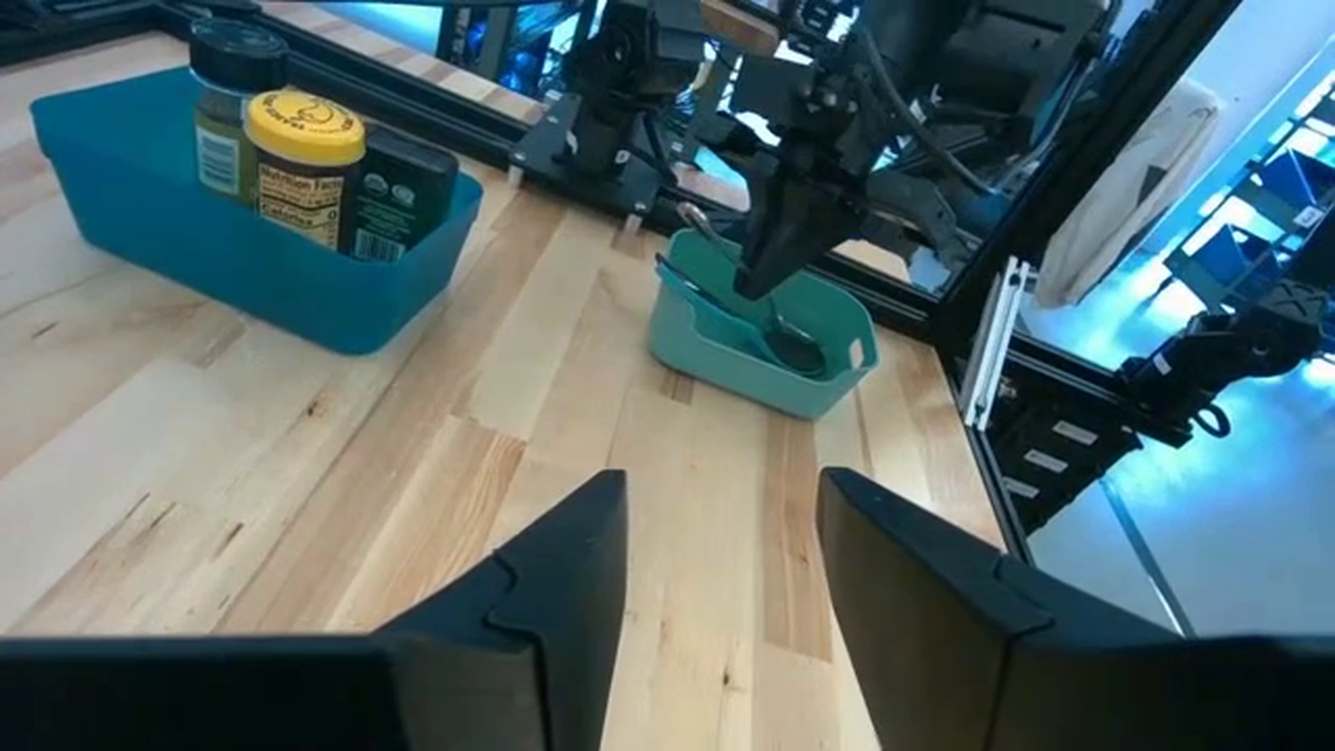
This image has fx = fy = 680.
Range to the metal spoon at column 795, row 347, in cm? 51.6 centimetres
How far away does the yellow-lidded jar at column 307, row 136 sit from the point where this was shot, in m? 0.301 metres
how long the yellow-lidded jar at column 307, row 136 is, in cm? 6.2 centimetres
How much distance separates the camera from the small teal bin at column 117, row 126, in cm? 35.0 centimetres
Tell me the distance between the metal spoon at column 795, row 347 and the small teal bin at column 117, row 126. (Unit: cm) 43.2 centimetres
